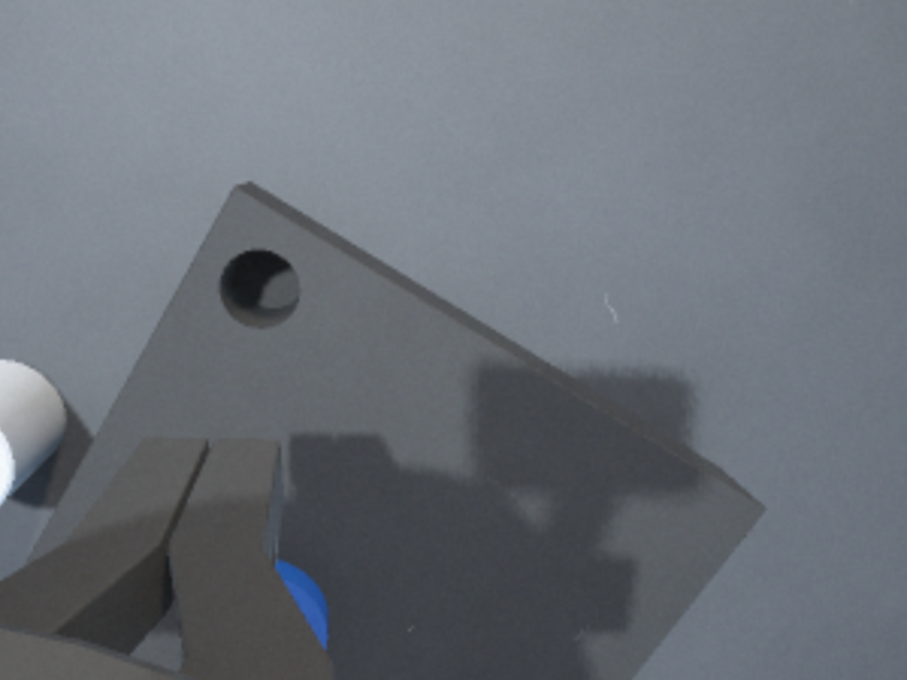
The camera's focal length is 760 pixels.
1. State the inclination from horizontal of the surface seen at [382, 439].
about 0°
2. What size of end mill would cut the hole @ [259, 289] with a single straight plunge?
about 0.7 in
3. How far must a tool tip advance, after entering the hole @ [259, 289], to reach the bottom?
about 0.9 in
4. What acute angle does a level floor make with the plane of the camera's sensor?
about 15°
